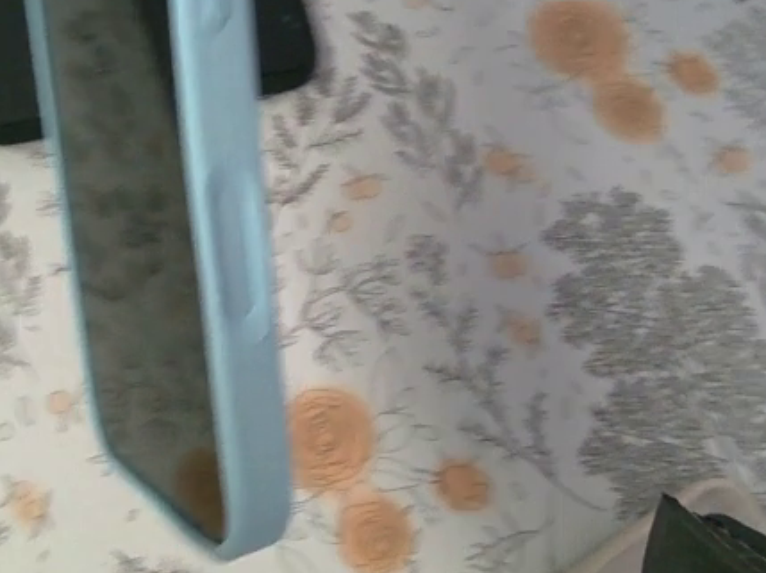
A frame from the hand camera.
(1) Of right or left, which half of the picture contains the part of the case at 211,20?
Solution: Left.
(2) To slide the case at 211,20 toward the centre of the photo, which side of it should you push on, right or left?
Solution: Left.
